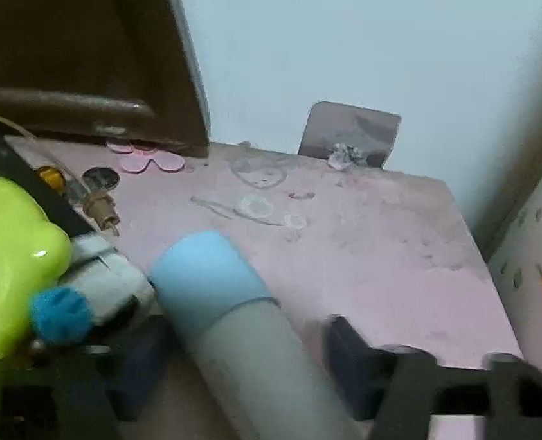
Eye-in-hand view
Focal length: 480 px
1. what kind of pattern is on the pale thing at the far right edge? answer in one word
spotted
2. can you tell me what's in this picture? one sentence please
a pale tube-shaped object with a light blue end is on a pinkish surface near dark gripper fingers, with a bright green object and other clutter on the left and a few small items near a pale wall at the back.
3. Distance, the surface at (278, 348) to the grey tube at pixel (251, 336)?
Measured in 3D, the distance from the surface at (278, 348) to the grey tube at pixel (251, 336) is 0.008 m.
